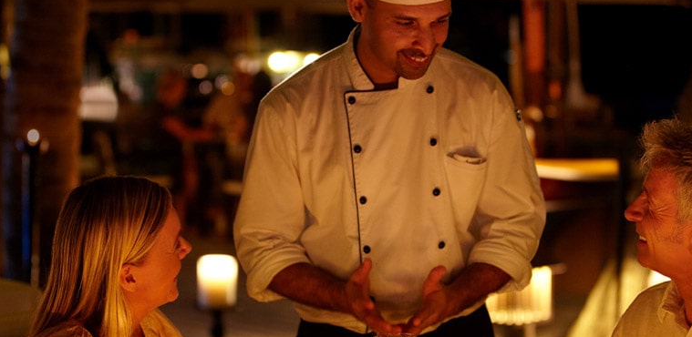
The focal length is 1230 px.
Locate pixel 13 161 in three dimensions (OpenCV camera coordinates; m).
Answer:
(-1.54, -0.03, 5.76)

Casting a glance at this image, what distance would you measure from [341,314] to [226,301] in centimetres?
236

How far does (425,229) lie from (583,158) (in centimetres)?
659

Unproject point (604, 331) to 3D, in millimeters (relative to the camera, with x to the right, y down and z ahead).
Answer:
(1399, 884, 6574)

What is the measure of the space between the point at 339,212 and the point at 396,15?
545 millimetres

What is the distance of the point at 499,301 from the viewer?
6.40m

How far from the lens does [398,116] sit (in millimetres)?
3230

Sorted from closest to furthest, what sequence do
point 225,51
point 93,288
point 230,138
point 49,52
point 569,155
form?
point 93,288 → point 49,52 → point 569,155 → point 230,138 → point 225,51

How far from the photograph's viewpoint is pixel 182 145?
11038mm

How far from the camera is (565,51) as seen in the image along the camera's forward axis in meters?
16.9

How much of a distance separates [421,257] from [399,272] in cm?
7

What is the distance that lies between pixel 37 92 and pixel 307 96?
2.67 metres

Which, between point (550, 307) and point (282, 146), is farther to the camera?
point (550, 307)

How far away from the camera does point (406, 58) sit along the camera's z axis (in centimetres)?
304

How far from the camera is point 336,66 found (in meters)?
3.28

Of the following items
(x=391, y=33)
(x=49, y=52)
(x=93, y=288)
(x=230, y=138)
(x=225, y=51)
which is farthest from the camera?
(x=225, y=51)

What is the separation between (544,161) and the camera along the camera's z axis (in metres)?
8.29

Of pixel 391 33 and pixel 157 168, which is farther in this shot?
pixel 157 168

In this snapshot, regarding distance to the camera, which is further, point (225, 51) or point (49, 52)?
point (225, 51)

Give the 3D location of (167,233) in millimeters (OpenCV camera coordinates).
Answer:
(-351, 128, 2429)

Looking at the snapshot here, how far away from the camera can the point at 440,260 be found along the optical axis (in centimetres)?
321

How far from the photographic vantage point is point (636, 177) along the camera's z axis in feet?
20.8

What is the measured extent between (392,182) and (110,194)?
3.42 feet
